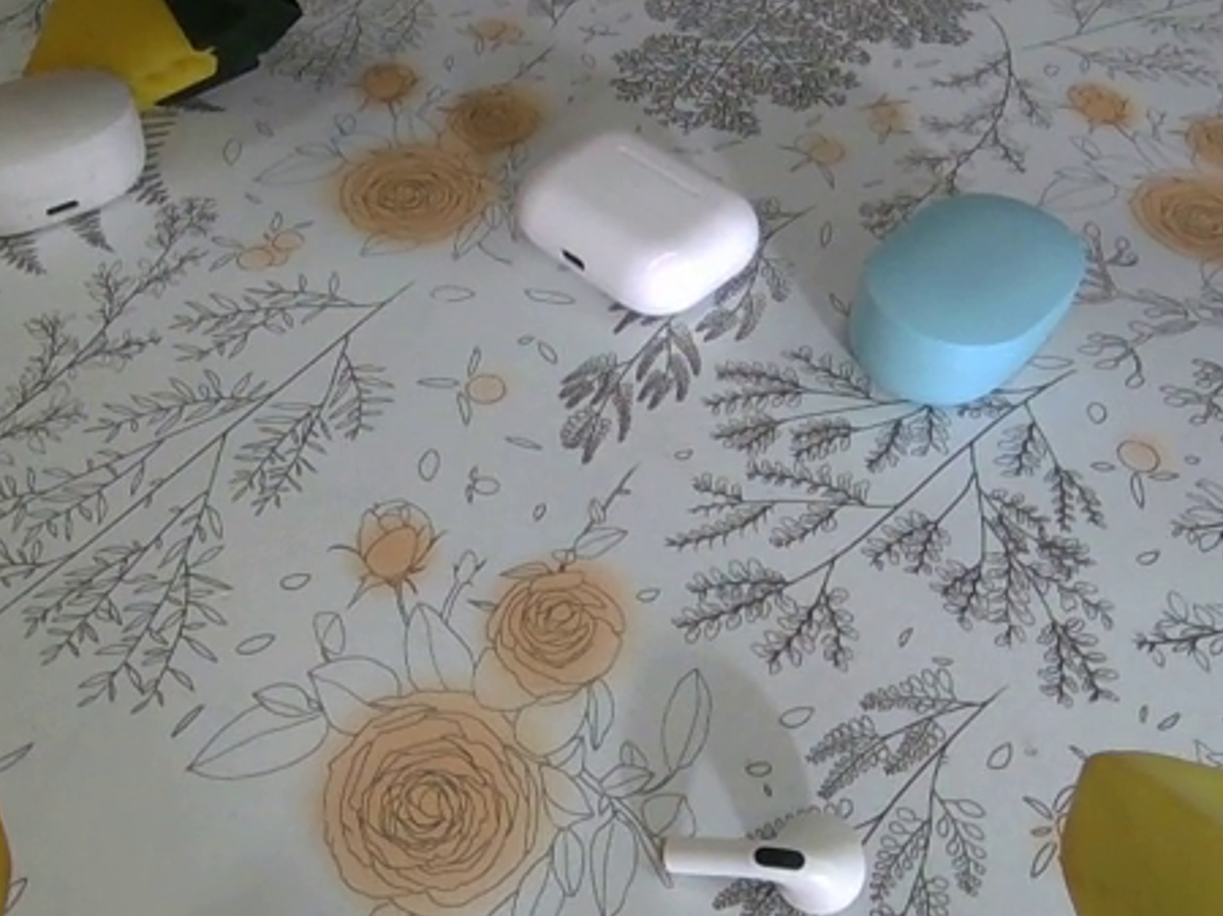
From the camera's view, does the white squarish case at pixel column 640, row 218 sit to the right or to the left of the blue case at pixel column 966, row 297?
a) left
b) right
a
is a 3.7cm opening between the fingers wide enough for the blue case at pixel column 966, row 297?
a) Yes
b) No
b
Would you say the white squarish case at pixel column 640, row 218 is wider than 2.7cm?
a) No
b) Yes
b
